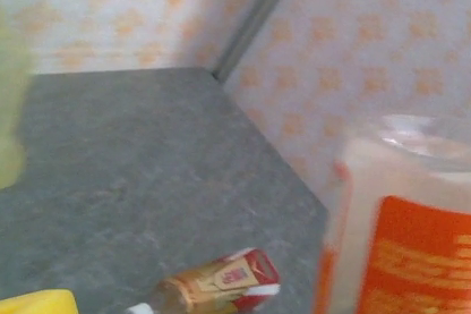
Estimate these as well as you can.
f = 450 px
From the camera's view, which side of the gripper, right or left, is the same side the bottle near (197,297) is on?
Left
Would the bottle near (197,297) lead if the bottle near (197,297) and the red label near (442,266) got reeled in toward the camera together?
No
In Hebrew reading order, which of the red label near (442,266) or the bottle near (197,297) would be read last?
The bottle
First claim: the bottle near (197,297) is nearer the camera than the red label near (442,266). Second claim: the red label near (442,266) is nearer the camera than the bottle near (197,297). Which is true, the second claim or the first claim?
The second claim
